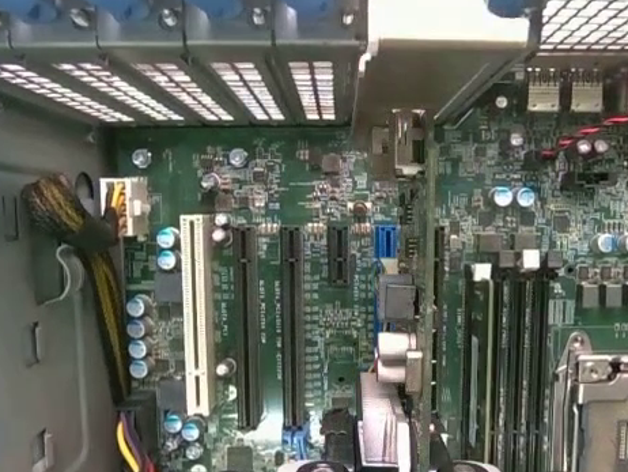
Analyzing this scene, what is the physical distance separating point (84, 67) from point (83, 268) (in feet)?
0.315

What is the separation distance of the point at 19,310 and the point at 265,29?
0.122 metres

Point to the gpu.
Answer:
(423, 336)

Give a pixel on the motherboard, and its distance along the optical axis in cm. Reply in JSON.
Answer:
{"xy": [597, 187], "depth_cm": 23.0}

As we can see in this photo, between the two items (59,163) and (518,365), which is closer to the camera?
(59,163)

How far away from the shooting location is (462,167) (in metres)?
0.233

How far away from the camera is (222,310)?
0.784 feet

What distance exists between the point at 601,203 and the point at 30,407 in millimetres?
239

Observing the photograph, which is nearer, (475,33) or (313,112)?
(475,33)

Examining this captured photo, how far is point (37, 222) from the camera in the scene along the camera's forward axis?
0.174m

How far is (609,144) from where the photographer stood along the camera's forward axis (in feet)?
0.746

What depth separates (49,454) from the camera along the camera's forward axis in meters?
0.188

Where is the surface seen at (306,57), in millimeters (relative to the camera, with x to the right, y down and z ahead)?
(-2, -45, 138)

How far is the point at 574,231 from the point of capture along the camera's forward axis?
23.1cm

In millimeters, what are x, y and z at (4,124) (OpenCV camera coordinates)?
(-95, -34, 174)

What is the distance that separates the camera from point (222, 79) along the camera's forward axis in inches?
6.31

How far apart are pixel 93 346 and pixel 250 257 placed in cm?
7.4

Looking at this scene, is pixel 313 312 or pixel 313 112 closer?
pixel 313 112

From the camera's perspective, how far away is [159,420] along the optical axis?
0.781 feet
